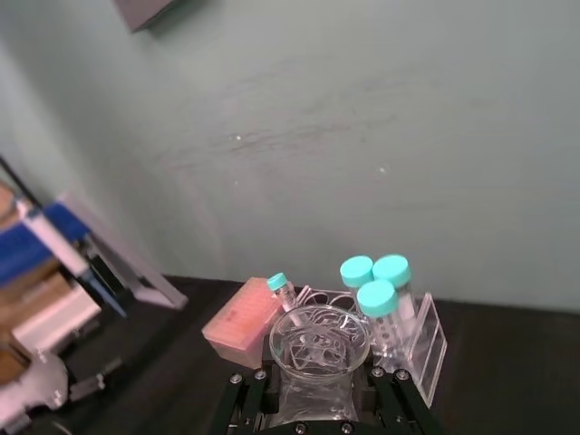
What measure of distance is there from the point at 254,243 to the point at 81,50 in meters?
0.782

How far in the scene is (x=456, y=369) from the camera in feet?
1.225

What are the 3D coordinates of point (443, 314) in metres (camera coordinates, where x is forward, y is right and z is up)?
(0.433, 0.188, -0.118)

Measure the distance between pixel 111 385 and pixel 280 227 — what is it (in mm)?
542

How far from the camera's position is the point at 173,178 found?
1113mm

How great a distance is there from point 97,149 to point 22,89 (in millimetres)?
471

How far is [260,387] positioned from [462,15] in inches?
22.28

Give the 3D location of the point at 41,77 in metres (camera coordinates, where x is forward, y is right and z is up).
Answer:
(1.285, -0.902, 0.512)

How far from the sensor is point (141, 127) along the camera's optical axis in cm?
107.2

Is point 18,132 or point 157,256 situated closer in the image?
point 157,256

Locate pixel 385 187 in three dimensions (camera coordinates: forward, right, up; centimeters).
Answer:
(69.7, 18.8, 6.1)

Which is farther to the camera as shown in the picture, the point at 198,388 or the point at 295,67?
the point at 295,67

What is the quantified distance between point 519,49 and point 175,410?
64.1 centimetres

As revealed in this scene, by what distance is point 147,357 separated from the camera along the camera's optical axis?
0.509 m

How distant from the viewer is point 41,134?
1.522 metres

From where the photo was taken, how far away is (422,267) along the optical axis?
738mm

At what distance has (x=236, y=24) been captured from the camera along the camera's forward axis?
712 millimetres

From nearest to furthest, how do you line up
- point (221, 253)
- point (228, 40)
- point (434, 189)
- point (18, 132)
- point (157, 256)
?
point (434, 189)
point (228, 40)
point (221, 253)
point (157, 256)
point (18, 132)

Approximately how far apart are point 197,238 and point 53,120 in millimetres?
800

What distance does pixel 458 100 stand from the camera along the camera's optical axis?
21.68 inches

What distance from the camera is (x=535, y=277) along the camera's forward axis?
2.015 feet

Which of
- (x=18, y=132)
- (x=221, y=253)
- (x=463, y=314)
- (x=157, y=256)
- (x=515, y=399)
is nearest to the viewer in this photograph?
(x=515, y=399)

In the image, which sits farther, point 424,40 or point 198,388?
point 424,40
